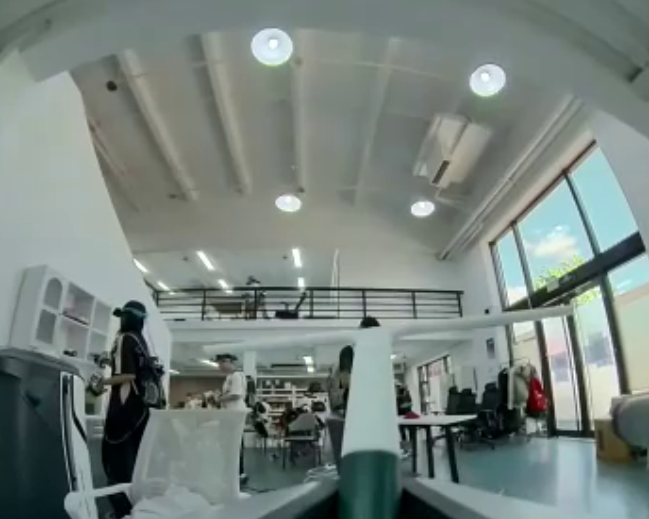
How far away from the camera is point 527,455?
2.52 metres

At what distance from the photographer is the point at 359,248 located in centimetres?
687.9

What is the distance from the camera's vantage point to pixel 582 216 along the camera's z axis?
3.43 meters

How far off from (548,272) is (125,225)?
939.0cm

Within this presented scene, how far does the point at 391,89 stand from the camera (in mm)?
4703

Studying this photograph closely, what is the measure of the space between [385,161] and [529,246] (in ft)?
10.98

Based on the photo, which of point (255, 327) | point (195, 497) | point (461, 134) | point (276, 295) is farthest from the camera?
point (276, 295)

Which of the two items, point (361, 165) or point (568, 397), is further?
point (361, 165)

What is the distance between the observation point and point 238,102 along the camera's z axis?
5247 millimetres

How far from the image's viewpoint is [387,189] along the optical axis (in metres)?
6.65

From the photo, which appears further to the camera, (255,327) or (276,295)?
(276,295)

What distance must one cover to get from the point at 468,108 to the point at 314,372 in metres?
6.07

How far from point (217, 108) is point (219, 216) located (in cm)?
260.1

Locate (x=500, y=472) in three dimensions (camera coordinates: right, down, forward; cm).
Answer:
(188.6, 219.8, 210.9)

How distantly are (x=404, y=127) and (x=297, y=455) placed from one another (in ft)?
20.35

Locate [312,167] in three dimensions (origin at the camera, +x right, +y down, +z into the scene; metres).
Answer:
(-0.281, -2.030, 6.390)

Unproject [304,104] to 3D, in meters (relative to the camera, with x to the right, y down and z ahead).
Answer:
(-0.391, -2.823, 5.169)

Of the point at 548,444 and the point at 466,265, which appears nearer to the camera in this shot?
the point at 548,444

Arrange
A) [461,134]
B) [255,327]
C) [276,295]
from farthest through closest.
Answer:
[276,295]
[255,327]
[461,134]

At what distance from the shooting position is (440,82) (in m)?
4.41

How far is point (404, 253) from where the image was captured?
6.88 metres

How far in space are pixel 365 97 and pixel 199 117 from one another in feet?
10.18

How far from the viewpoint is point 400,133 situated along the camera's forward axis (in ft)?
17.80
